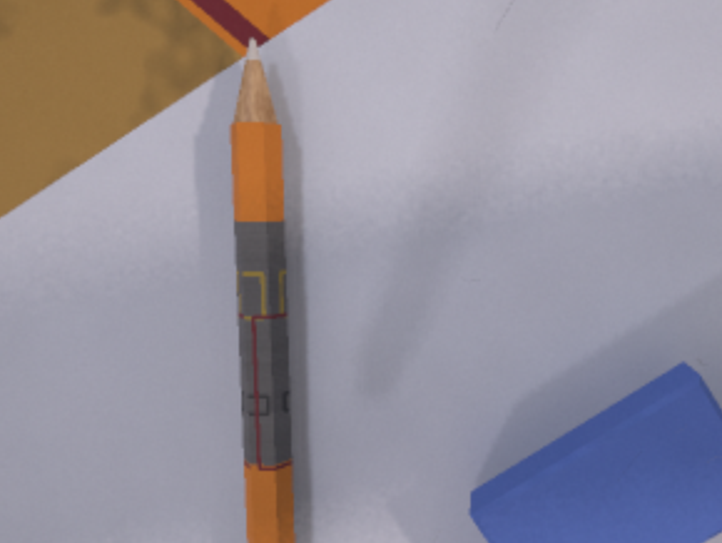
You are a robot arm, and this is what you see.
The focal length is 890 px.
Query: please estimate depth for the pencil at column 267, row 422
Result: 15.9 centimetres
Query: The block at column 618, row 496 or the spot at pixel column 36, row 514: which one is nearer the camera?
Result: the block at column 618, row 496
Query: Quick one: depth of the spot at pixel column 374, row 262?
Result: 16.2 centimetres
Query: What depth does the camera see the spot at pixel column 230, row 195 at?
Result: 16.5 centimetres
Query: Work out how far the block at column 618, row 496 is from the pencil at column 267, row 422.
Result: 6.3 centimetres
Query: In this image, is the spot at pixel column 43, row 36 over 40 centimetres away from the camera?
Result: no
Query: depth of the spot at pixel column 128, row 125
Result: 16.7 centimetres
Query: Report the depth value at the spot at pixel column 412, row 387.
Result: 16.3 centimetres
